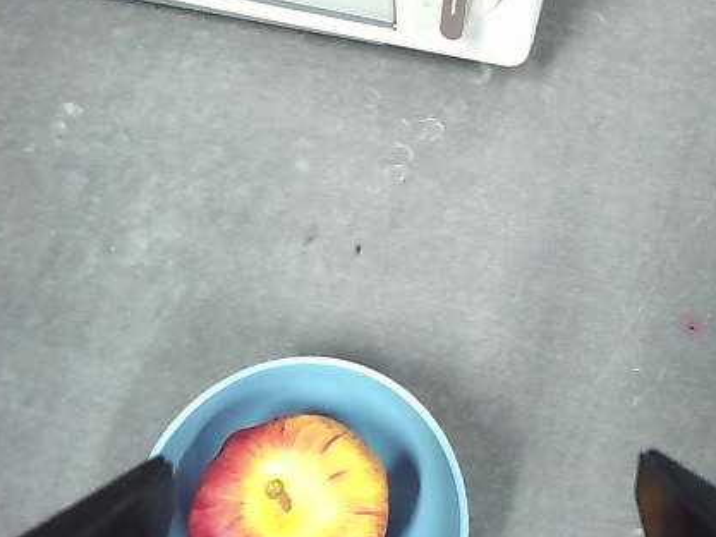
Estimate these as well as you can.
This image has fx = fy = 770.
Question: Please report the distance between the lens and the table at (615,227).
Answer: 14.5 inches

Question: Depth-wise, the surface at (574,76) or the apple at (291,513): which comes first?
Answer: the apple at (291,513)

Question: Can you tell me which is farther away, the surface at (658,215) or the surface at (294,378)?
Answer: the surface at (658,215)

Question: What depth would a depth sensor at the camera report for the surface at (215,340)?
Answer: 14.2 inches

Question: farther from camera: the surface at (146,57) or the surface at (673,392)?
Answer: the surface at (146,57)

Question: What's the range from the camera to the surface at (47,270)?
Answer: 15.0 inches

